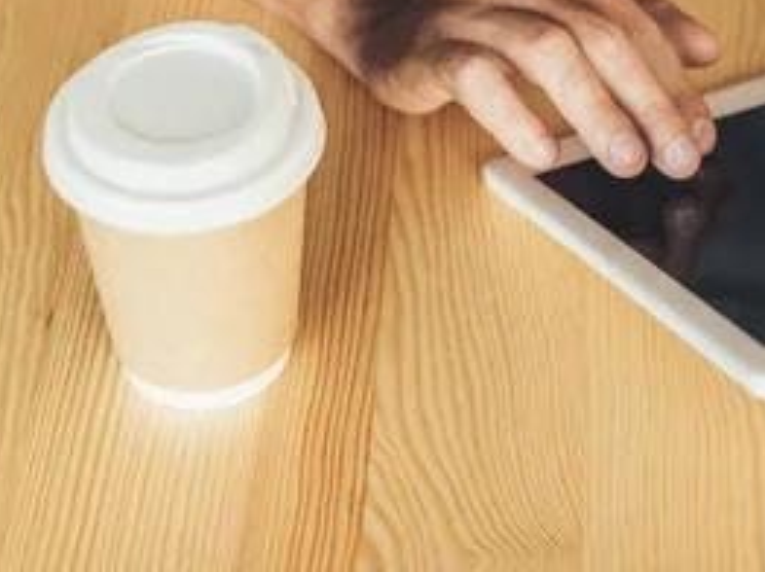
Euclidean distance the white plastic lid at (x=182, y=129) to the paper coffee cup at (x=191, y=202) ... 0.1ft.
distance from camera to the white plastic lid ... 3.5ft.
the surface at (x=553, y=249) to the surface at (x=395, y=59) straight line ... 0.3ft.
